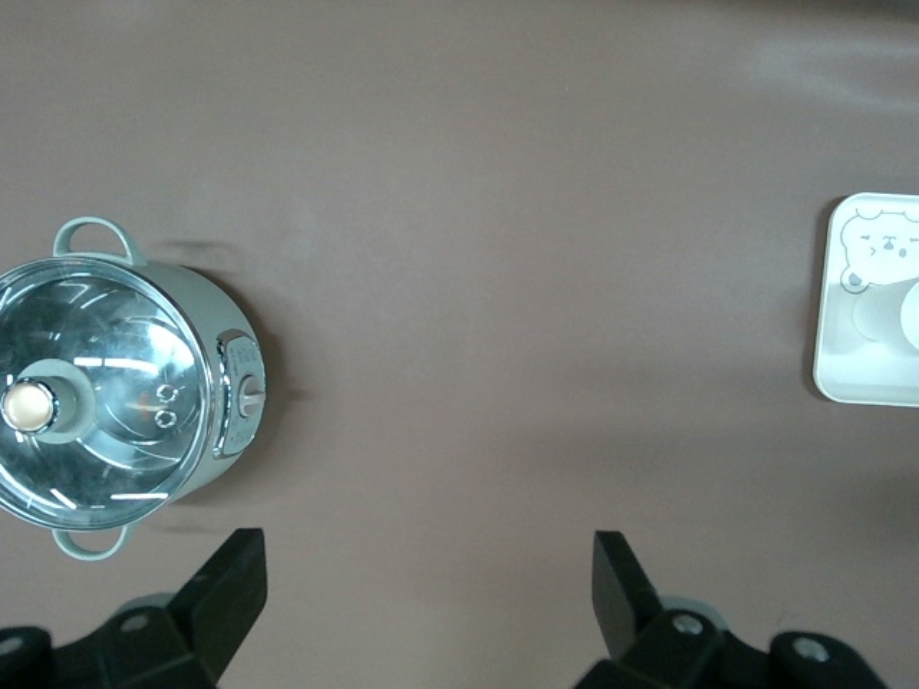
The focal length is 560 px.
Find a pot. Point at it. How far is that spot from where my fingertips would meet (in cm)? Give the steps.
Where the fingertips would meet: at (429, 561), depth ≈ 16.4 cm
Pot: at (132, 366), depth ≈ 54.6 cm
Ahead = object depth - fingertip depth = 54.6 - 16.4 = 38.2 cm
Right of the fingertips ≈ -31.7 cm
Down from the fingertips ≈ -4.6 cm
Total distance = √(ahead² + right² + down²) = √(38.2² + (-31.7)² + (-4.6)²) = 49.9 cm
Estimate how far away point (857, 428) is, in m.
0.600
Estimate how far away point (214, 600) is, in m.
0.122
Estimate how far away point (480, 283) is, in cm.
59.9
